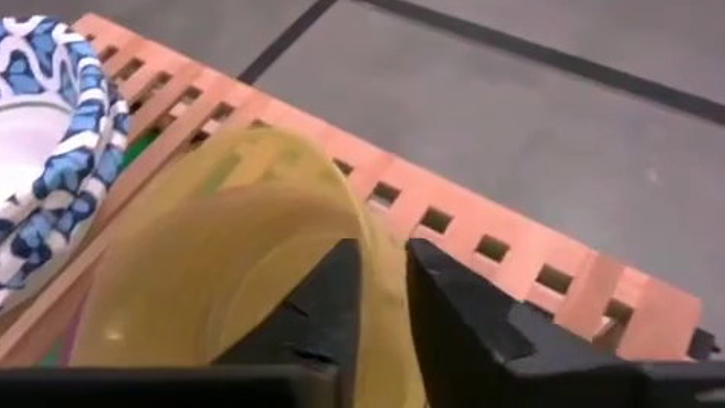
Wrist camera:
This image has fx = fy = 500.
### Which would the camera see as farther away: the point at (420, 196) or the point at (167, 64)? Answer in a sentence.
Depth comparison of the point at (420, 196) and the point at (167, 64): the farther is the point at (167, 64).

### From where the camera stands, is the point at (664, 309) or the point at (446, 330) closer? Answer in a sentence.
Between the point at (664, 309) and the point at (446, 330), the one that comes first in depth is the point at (446, 330).

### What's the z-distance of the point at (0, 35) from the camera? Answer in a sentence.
From the lens, the point at (0, 35) is about 0.255 m away.

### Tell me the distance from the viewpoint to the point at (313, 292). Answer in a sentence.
The distance from the camera to the point at (313, 292) is 0.078 m.

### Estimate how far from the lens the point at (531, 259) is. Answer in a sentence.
From the viewpoint of this photo, the point at (531, 259) is 0.227 m away.

